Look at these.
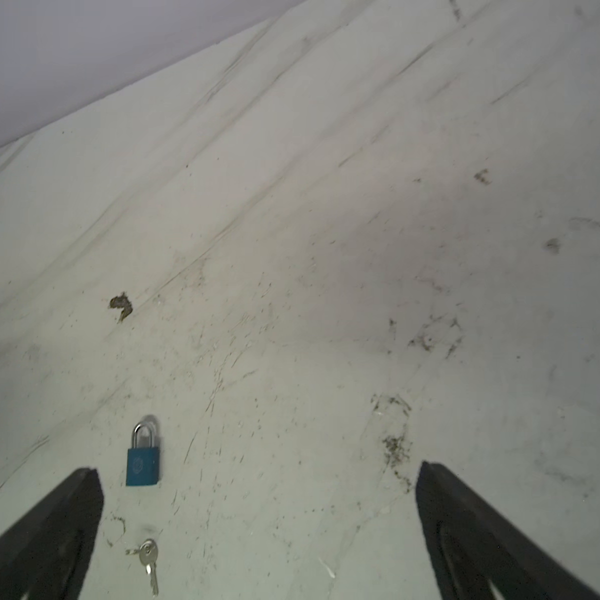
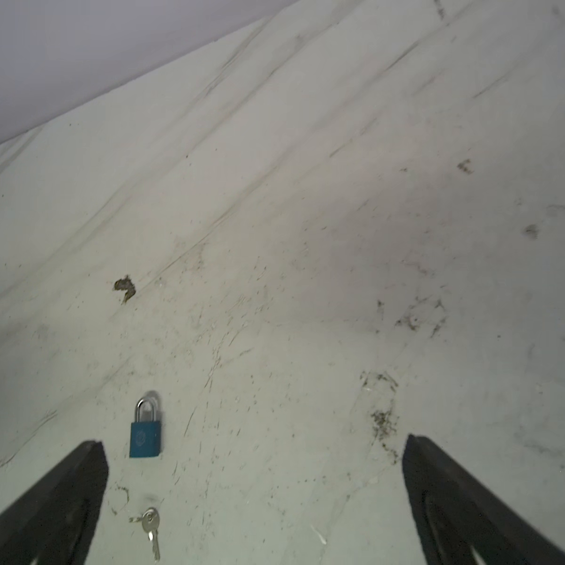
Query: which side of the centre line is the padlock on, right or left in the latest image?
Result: left
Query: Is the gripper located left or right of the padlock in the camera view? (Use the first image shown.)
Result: right
